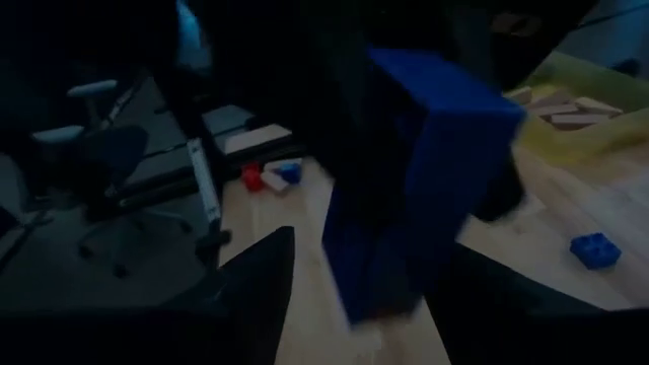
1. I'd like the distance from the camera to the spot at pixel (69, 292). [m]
1.784 m.
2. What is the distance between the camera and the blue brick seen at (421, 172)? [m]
0.064 m.
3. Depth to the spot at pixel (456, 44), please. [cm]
8.7 cm.
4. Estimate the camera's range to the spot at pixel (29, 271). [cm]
200.2 cm.
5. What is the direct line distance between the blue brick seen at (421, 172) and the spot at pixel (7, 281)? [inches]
110.0 in.
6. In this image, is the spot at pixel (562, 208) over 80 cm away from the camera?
No.
